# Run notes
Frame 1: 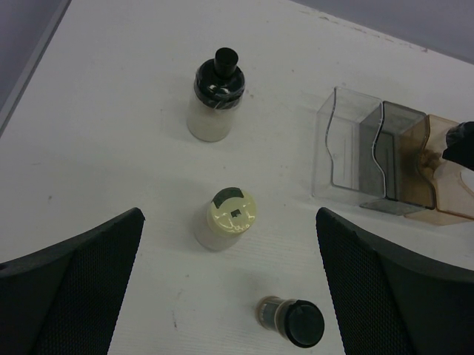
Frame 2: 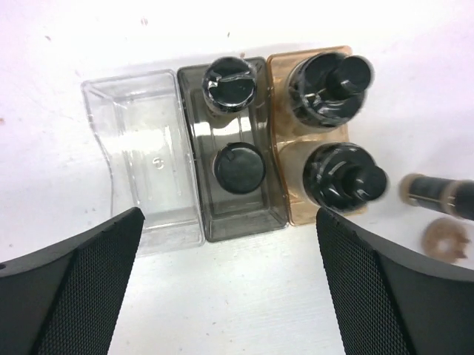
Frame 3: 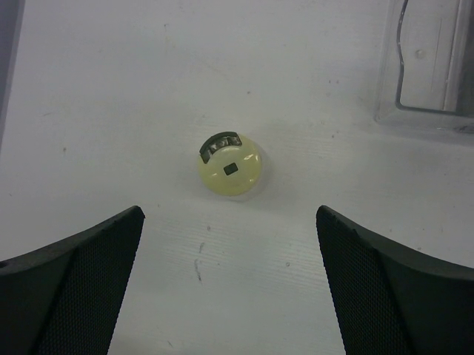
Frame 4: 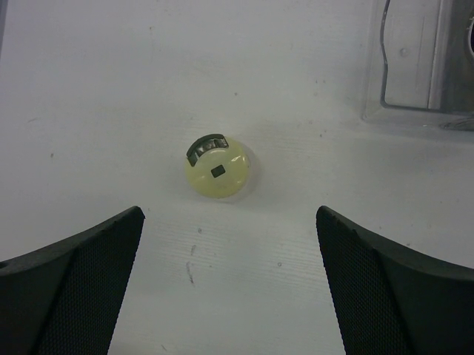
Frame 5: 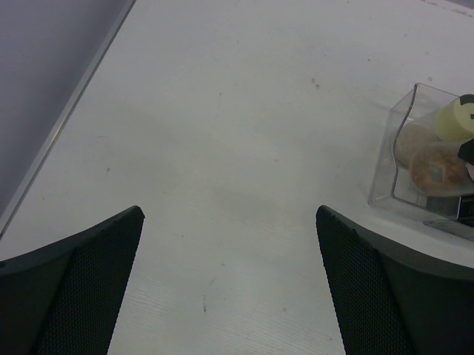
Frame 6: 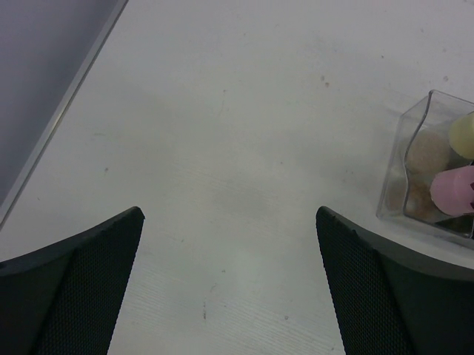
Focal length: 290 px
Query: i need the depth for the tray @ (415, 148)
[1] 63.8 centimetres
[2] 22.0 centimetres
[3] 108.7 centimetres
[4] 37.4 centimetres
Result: 4
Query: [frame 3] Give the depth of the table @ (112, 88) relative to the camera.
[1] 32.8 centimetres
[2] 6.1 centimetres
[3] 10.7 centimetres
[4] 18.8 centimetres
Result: 1
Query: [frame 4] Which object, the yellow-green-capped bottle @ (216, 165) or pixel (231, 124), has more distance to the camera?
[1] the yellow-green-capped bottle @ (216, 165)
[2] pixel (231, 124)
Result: 2
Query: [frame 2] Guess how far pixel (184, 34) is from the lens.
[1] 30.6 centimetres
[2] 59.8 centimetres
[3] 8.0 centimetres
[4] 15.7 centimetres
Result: 1
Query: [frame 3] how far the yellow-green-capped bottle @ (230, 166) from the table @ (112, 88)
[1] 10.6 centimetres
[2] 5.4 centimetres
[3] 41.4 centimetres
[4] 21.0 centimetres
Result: 4
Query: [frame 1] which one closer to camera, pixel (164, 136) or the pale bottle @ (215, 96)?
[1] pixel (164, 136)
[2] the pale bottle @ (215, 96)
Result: 2
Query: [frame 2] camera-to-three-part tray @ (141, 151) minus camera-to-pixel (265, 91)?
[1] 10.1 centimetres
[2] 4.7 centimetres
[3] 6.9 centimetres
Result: 2
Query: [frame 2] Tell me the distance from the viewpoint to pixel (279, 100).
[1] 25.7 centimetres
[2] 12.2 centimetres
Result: 1
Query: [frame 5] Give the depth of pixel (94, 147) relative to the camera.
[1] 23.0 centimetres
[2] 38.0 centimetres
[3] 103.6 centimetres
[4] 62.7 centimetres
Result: 2
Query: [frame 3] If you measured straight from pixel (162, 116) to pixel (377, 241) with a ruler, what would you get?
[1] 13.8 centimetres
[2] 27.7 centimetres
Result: 2
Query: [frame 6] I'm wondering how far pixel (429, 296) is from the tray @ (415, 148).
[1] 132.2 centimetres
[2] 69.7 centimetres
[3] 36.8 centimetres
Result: 3
